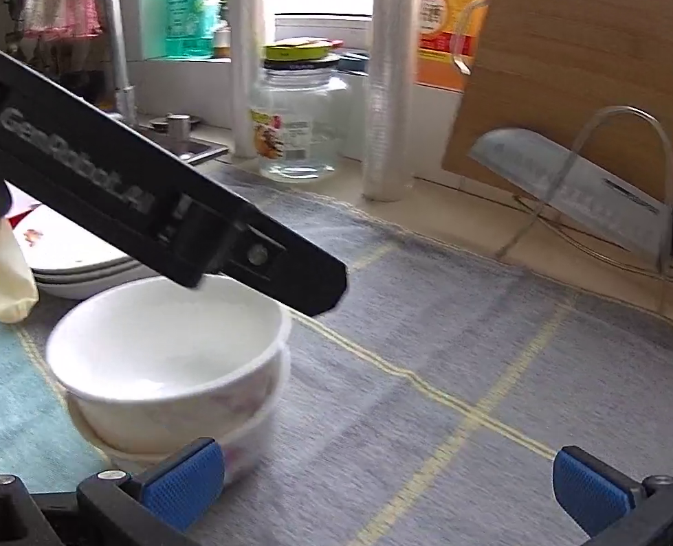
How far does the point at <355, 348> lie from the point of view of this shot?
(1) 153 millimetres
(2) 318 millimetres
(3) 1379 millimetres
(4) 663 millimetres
2
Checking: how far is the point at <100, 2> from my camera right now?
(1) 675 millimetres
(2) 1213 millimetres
1
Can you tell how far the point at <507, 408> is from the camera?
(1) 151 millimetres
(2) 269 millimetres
2
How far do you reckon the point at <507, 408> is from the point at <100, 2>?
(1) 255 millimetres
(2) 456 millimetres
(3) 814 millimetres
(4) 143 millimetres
3
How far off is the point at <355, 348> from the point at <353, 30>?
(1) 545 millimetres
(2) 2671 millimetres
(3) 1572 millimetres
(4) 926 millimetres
1
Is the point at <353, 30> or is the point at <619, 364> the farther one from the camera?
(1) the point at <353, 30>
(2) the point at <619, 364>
1
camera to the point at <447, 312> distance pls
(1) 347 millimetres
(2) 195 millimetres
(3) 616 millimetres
1
